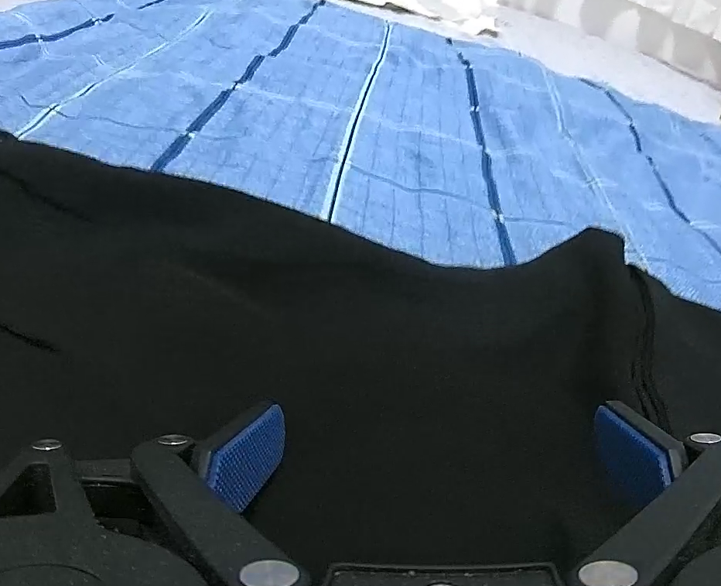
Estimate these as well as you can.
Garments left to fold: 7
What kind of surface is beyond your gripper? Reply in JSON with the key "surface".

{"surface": "soft fabric laid out flat"}

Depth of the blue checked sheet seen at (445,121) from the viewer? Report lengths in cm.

Roughly 48.1 cm.

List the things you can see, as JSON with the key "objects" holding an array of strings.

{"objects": ["black cloth", "blue cloth with lines", "white fabric", "gripper fingers with blue pads"]}

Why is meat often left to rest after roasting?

Resting lets the juices settle back through the meat so it stays moist when cut.

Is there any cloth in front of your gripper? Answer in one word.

Yes

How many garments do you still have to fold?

7 garments

